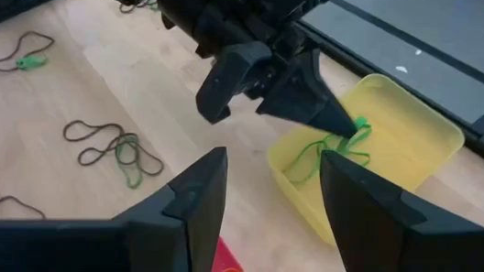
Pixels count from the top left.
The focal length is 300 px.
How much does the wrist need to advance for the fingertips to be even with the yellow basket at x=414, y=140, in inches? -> 9.5 in
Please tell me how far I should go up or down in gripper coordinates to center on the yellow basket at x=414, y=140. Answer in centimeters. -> 11.4 cm down
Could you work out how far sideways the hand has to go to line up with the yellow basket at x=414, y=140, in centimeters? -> 20.1 cm right
